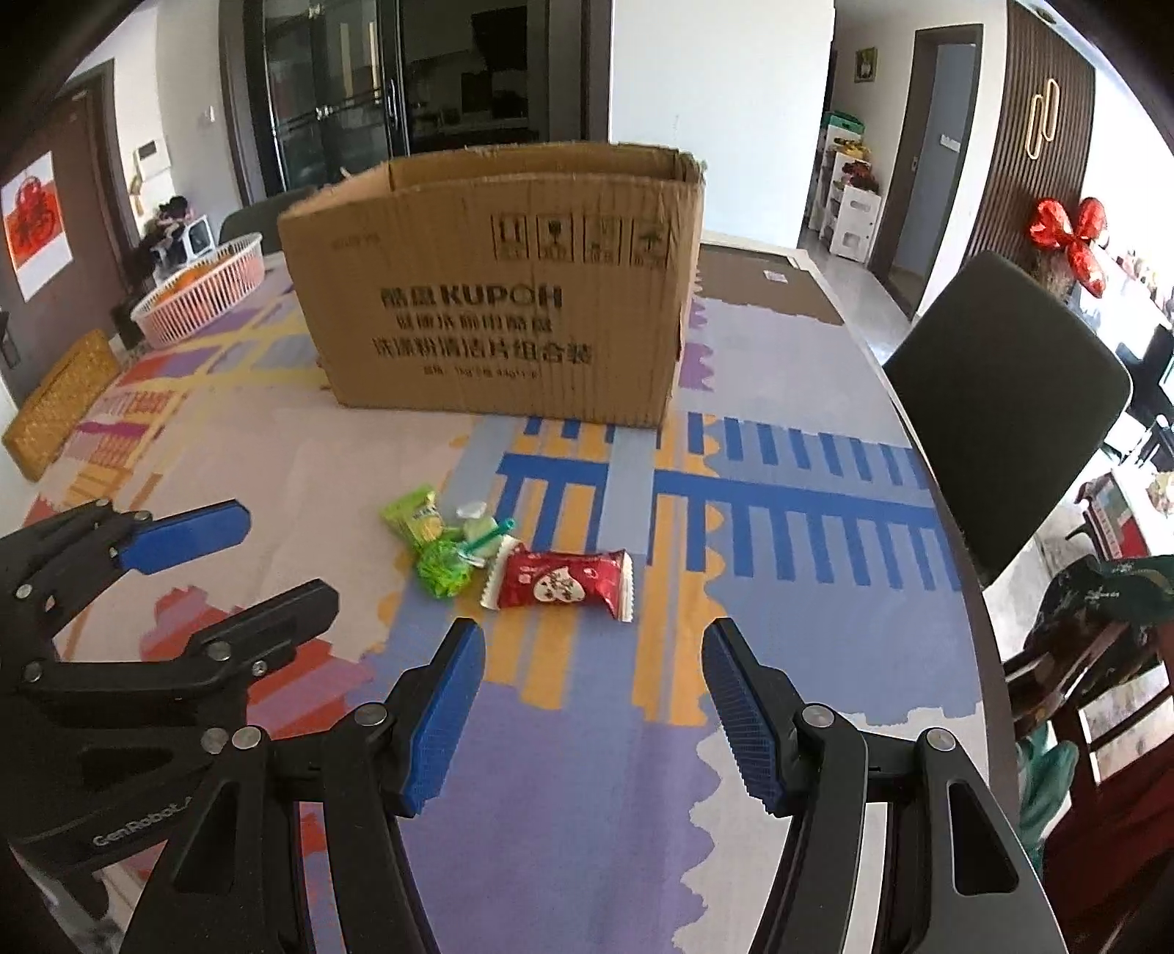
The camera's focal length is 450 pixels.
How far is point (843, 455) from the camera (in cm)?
26.5
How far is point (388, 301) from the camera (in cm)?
21.2
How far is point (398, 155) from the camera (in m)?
1.126
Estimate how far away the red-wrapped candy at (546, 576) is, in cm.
19.8
